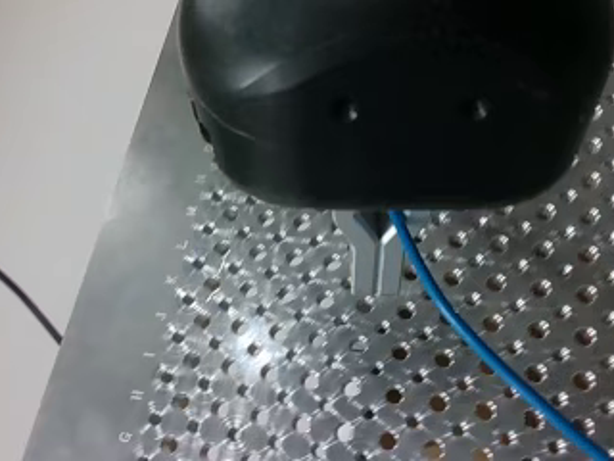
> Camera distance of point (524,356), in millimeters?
approx. 257 mm
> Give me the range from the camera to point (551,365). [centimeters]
approx. 25.4 cm
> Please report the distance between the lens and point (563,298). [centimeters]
approx. 26.4 cm
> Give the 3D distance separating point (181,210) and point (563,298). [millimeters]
approx. 199 mm
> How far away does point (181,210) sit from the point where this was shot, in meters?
approx. 0.321 m
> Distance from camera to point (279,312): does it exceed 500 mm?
nope
